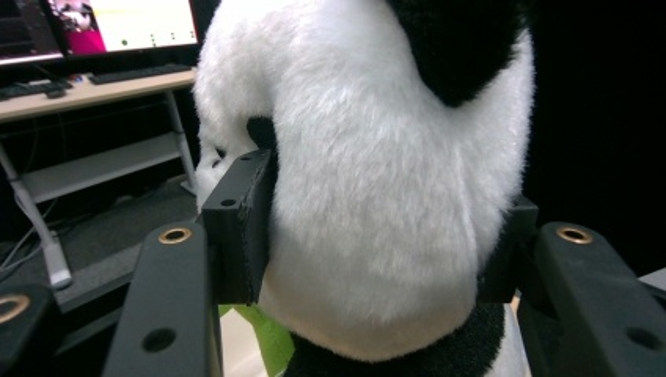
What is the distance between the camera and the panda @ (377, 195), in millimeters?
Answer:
Its depth is about 76 millimeters.
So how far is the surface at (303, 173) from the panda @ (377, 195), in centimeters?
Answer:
Estimated: 1.8 centimeters.
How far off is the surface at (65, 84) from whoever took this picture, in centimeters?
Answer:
145.2 centimeters from the camera.
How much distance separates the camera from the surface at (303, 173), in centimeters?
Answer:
Around 8.0 centimeters.
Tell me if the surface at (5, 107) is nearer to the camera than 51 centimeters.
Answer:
no
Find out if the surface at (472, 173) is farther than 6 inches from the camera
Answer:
no
